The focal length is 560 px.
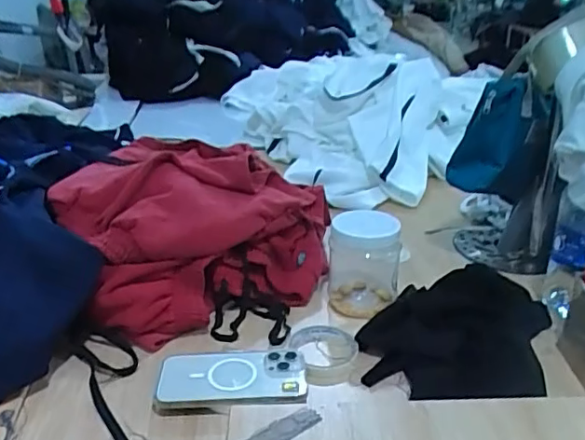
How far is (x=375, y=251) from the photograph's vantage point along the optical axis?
2.344ft

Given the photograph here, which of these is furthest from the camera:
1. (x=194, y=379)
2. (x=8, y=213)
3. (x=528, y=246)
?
(x=528, y=246)

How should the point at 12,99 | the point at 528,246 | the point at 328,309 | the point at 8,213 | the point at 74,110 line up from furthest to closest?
the point at 74,110 > the point at 12,99 > the point at 528,246 > the point at 328,309 > the point at 8,213

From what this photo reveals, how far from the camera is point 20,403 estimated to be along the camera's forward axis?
605mm

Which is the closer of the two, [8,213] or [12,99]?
[8,213]

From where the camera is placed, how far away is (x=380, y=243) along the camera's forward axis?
70.5 centimetres

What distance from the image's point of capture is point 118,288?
700mm

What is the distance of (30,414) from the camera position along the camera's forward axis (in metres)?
0.602

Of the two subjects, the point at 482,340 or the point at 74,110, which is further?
the point at 74,110

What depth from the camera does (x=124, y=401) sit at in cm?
62.0

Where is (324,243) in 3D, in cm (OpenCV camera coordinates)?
(5.4, 4.0, 94.1)

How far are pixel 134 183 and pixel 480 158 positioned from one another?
513 mm

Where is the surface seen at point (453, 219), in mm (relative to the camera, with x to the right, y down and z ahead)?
(298, -1, 1044)

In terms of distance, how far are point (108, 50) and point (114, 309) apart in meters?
1.494

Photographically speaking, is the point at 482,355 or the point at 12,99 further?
the point at 12,99

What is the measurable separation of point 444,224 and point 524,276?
203 mm

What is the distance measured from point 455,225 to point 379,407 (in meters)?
0.545

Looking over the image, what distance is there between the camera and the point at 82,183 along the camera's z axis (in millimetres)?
822

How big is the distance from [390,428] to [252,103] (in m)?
1.407

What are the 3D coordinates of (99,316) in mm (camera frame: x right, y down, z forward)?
(-241, 120, 702)

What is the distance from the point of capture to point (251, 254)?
0.788 metres

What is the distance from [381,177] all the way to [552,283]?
1.389 ft

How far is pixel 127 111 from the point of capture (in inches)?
70.07
